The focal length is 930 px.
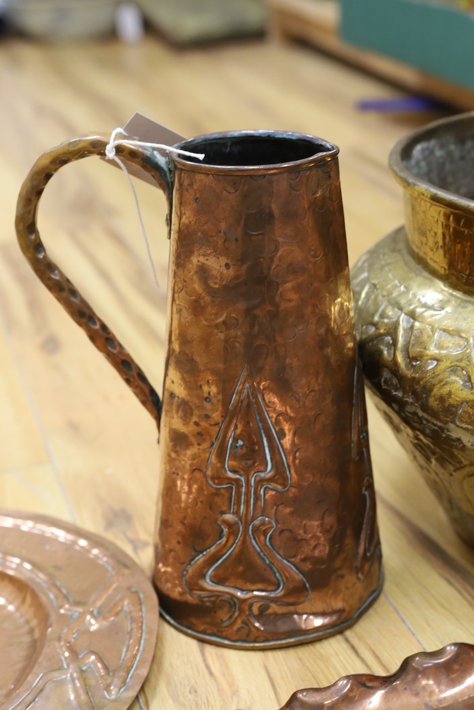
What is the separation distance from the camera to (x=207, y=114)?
1836 millimetres

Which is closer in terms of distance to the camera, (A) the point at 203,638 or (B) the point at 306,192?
(B) the point at 306,192

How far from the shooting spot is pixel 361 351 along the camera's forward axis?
596mm

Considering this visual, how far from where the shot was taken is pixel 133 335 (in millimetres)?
1018

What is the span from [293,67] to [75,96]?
51 centimetres

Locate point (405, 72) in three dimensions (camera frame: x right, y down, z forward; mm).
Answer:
(339, -566, 1870)

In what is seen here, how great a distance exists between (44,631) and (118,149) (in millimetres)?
300

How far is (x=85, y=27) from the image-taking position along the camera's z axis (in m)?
2.62

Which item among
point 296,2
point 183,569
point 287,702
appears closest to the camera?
point 287,702

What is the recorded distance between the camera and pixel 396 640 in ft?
1.96

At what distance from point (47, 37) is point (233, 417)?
236 centimetres

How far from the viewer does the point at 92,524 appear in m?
0.73

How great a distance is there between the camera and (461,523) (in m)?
0.64

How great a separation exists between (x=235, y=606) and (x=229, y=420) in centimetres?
13

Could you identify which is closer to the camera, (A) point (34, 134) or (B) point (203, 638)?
(B) point (203, 638)

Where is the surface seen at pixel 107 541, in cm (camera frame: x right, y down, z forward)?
(-9, 13, 65)

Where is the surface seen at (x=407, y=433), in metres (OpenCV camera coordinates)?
(0.11, 0.05, 0.58)

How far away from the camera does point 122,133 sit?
0.52 m

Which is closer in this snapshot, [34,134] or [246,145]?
[246,145]

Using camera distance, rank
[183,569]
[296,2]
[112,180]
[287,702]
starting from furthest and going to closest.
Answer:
[296,2] → [112,180] → [183,569] → [287,702]

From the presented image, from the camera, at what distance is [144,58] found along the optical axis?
7.83 feet

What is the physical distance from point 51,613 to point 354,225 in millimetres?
795

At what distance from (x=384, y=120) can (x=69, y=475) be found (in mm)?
1172
